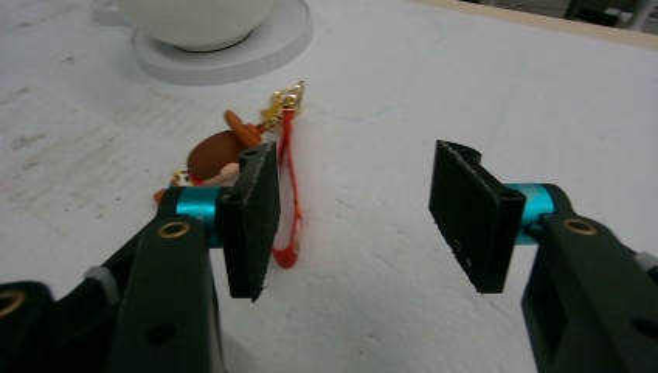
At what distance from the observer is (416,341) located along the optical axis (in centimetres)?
14.3

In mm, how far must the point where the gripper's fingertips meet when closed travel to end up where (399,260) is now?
67

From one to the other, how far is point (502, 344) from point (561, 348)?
0.294 ft

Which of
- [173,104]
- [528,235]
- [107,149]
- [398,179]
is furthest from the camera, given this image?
[173,104]

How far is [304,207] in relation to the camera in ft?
0.63

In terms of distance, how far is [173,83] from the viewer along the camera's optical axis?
0.28 meters

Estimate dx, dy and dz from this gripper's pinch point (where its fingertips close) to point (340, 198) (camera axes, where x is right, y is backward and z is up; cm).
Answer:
(-0.2, -8.1, 0.2)

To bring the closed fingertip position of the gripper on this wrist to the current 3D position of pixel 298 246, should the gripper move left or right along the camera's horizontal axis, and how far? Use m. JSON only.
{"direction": "left", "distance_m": 0.024}

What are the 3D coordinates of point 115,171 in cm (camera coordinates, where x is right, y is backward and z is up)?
(-13.7, -21.6, 1.0)

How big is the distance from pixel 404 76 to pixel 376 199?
0.13 metres

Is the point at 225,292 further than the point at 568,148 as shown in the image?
No

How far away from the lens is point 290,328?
148mm

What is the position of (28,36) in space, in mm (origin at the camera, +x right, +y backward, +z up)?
(-310, -348, 156)

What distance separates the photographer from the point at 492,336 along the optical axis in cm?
14.2

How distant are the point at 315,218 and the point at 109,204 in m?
0.12

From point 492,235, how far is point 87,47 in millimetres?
400

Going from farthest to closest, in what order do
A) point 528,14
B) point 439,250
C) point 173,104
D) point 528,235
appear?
point 528,14 → point 173,104 → point 439,250 → point 528,235

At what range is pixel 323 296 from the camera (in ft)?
0.52

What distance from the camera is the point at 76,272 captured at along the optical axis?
0.560ft

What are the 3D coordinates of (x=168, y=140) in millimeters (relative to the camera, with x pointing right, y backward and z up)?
(-111, -233, 32)

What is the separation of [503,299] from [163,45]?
316 millimetres

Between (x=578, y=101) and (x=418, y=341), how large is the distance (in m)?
0.21

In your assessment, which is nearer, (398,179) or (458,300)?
(458,300)

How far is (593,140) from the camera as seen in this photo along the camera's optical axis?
0.706 ft

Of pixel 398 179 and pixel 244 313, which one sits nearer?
pixel 244 313

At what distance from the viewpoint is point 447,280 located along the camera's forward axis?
0.16m

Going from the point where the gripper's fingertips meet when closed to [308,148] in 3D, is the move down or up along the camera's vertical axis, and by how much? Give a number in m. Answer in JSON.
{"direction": "up", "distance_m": 0.034}
